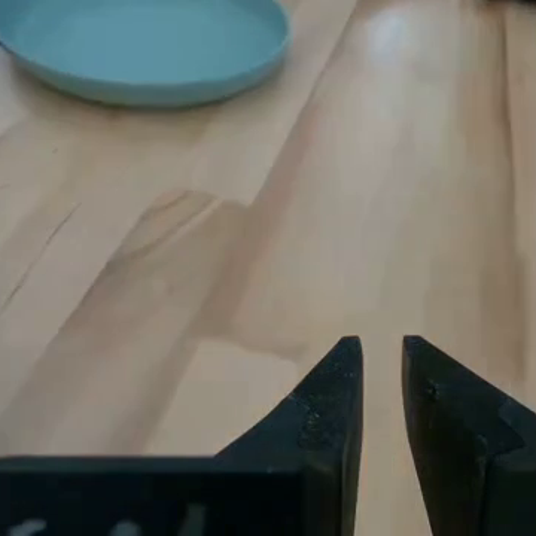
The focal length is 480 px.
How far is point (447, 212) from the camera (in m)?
0.264
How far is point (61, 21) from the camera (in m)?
0.322
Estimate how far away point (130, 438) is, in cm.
16.2
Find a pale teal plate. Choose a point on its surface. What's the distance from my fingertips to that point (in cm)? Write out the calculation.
Where the fingertips would meet: pixel (389, 353), depth ~ 10.9 cm
Pale teal plate: pixel (133, 52), depth ~ 31.5 cm
Forward = object depth - fingertip depth = 31.5 - 10.9 = 20.6 cm
Right of the fingertips ~ -14.8 cm
Down from the fingertips ~ -16.2 cm
Total distance = sqrt(forward**2 + right**2 + down**2) = sqrt(20.6**2 + (-14.8)**2 + (-16.2)**2) = 30.1 cm
